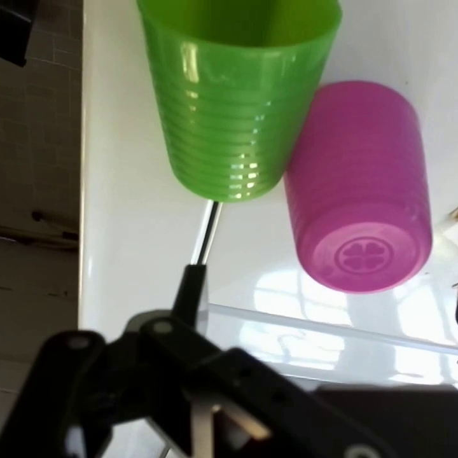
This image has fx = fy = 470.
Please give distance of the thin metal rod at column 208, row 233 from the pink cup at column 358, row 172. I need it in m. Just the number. 0.145
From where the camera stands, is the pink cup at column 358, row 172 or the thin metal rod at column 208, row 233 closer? pink cup
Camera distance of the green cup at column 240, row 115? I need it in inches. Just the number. 6.7
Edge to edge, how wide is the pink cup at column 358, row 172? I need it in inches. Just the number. 2.5
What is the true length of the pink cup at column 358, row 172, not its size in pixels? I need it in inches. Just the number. 4.1
